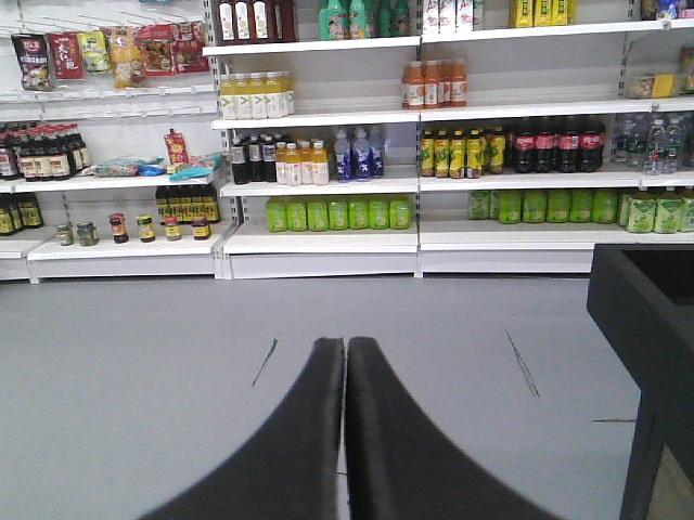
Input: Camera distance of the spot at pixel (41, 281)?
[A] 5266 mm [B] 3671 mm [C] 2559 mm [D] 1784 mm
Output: C
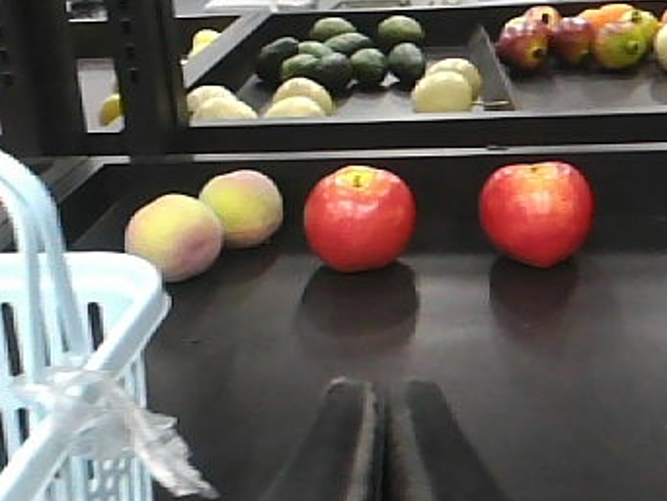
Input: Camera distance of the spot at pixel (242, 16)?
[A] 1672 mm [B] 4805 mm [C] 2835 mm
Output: A
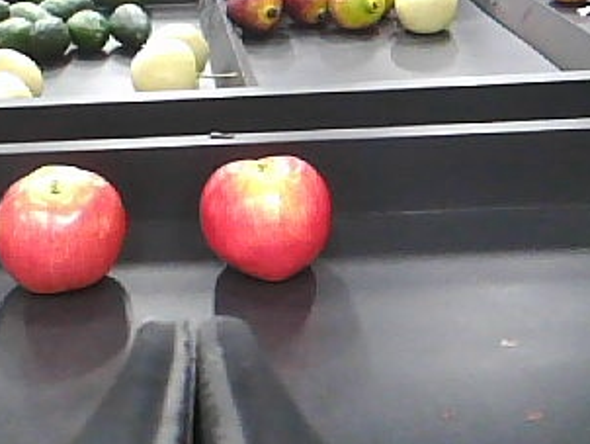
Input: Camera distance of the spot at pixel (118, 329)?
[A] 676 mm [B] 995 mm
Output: A
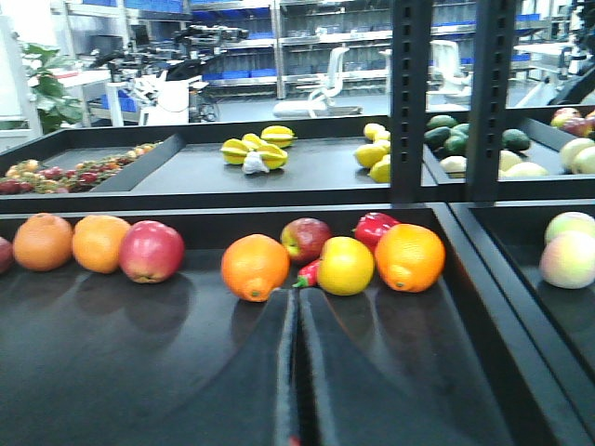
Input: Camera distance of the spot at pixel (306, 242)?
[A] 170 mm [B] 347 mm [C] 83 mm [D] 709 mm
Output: D
